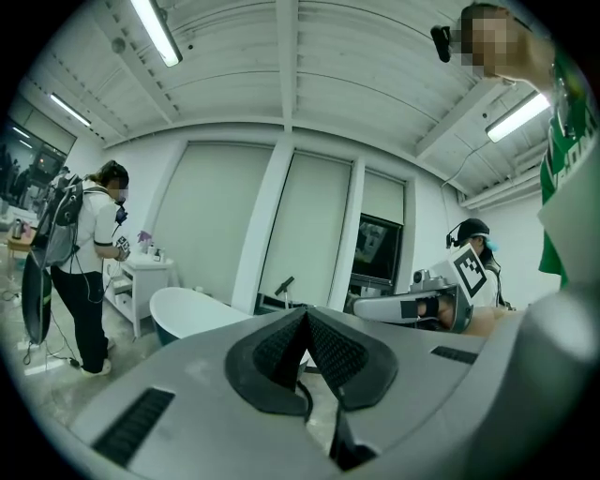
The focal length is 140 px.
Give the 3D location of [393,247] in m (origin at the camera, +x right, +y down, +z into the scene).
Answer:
(1.208, 0.106, 1.714)

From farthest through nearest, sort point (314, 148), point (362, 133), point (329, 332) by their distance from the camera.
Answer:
point (314, 148)
point (362, 133)
point (329, 332)

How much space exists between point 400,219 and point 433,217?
1.557 feet

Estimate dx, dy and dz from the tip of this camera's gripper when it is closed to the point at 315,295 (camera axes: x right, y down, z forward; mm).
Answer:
(131, 570, 1410)

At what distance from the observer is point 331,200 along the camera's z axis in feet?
5.488

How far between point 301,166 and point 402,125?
1.379 m

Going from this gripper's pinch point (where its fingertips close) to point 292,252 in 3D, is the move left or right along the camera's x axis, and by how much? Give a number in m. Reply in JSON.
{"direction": "left", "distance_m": 0.130}

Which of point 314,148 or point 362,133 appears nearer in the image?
point 362,133

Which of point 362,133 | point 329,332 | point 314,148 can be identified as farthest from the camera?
point 314,148

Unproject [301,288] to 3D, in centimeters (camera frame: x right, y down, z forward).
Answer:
(-1.7, 53.5, 152.5)

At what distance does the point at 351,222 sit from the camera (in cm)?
146.9

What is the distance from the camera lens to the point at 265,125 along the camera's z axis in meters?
1.553

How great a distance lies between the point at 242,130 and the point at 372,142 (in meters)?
1.684

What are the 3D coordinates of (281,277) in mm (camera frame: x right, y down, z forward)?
(-235, 420, 1530)

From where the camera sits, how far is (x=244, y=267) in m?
1.352

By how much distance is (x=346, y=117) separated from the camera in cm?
135.7

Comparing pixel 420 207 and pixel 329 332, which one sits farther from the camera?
pixel 420 207

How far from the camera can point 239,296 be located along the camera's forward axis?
130.7cm

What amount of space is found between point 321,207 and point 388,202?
3.141 ft

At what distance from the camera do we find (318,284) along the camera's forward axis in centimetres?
153.9

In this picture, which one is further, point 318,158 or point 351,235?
point 318,158

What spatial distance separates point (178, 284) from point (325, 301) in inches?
70.03

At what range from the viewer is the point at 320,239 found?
1605mm

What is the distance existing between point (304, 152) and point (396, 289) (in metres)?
2.158

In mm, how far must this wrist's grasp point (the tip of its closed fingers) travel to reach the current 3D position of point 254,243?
1375

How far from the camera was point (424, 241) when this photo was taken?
144.4cm

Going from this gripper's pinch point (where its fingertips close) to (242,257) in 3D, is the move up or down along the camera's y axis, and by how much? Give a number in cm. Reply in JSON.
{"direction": "down", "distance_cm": 12.1}
